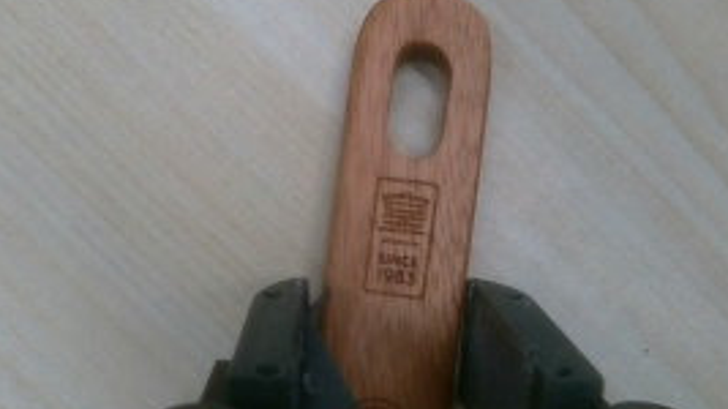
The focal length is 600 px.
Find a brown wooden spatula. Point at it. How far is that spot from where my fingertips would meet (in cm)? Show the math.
Where the fingertips would meet: pixel (378, 320), depth ≈ 11.2 cm
Brown wooden spatula: pixel (407, 197), depth ≈ 10.5 cm
Ahead = object depth - fingertip depth = 10.5 - 11.2 = -0.7 cm
Right of the fingertips ≈ 0.5 cm
Down from the fingertips ≈ -2.2 cm
Distance = √(ahead² + right² + down²) = √((-0.7)² + 0.5² + (-2.2)²) = 2.4 cm
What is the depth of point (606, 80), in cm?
11.2
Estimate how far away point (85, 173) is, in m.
0.114
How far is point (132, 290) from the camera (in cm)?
11.4
